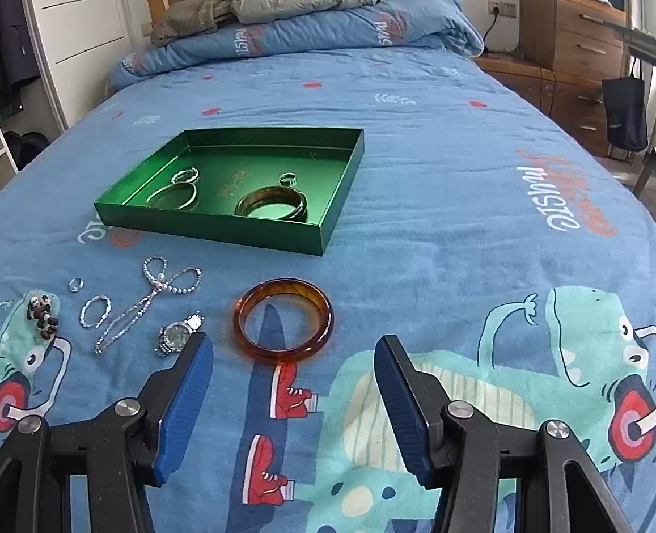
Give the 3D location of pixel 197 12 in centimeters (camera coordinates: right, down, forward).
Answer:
(-50.6, -102.5, 106.4)

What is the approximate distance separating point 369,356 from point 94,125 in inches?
39.76

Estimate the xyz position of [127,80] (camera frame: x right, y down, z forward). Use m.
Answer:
(-0.847, -0.796, 1.163)

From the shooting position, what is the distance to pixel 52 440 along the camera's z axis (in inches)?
2.28

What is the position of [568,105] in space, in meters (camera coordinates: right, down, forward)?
(1.215, -0.758, 1.286)

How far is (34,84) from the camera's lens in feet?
3.329

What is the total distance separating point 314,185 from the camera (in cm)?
41.1

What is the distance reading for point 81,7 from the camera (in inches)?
41.62

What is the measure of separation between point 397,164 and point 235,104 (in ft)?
1.474

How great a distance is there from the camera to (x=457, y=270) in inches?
11.64

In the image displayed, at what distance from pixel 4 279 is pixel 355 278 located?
0.469 metres

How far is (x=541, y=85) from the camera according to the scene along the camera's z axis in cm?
124.7

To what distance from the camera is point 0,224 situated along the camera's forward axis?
446mm

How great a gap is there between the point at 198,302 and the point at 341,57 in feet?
3.373

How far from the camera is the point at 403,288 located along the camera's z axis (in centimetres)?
28.6

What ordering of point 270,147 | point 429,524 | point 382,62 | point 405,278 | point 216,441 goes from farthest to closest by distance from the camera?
1. point 382,62
2. point 270,147
3. point 405,278
4. point 216,441
5. point 429,524

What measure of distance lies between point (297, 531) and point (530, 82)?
5.775 feet

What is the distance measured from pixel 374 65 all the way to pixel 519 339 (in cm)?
92.9

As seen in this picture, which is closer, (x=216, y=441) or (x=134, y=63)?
(x=216, y=441)

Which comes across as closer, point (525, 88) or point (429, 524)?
point (429, 524)

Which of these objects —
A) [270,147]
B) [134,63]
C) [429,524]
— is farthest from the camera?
[134,63]

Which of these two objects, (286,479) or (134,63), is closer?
(286,479)

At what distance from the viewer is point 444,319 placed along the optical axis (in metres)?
0.259
